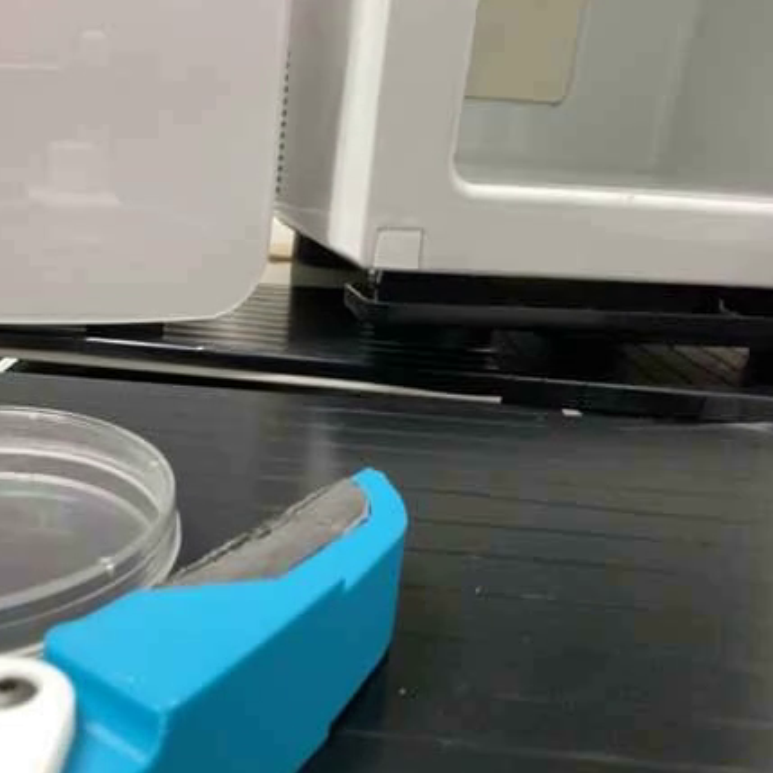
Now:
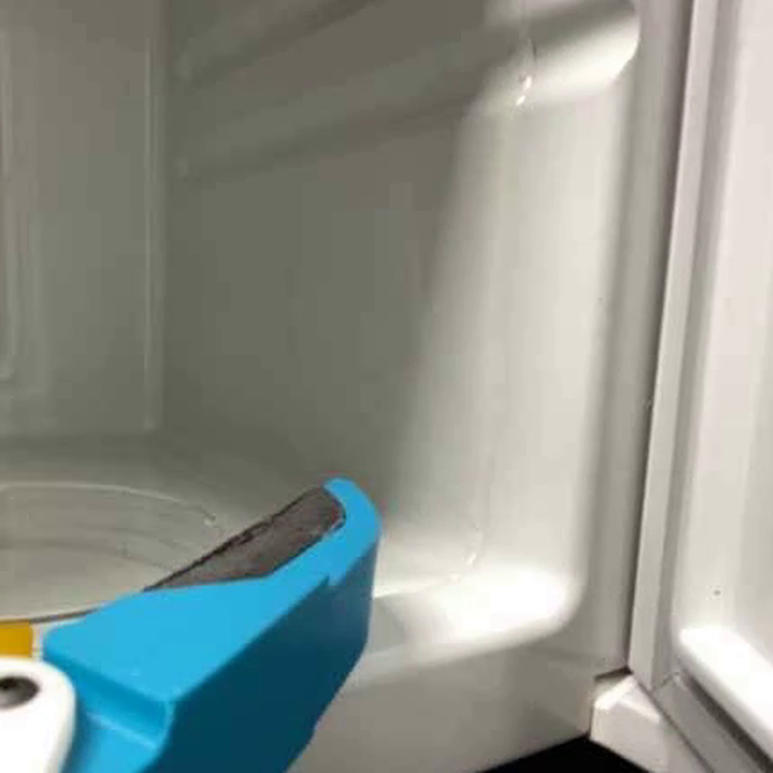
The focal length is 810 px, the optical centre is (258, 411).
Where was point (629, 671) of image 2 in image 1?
out of view
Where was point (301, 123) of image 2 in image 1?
out of view
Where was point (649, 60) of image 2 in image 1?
out of view
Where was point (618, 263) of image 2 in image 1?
out of view
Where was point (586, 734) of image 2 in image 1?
out of view
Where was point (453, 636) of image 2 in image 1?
out of view
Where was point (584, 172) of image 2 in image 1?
out of view
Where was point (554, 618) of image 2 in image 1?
out of view
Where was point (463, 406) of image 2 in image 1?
out of view
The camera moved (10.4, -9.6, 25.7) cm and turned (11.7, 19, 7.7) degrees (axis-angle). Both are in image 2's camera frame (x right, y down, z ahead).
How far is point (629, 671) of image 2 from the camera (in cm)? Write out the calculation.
Match in image 1: out of view, so can't triangulate
Estimated depth ≈ 20.6 cm
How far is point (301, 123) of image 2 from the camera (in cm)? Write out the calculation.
Match in image 1: out of view, so can't triangulate
Estimated depth ≈ 28.4 cm
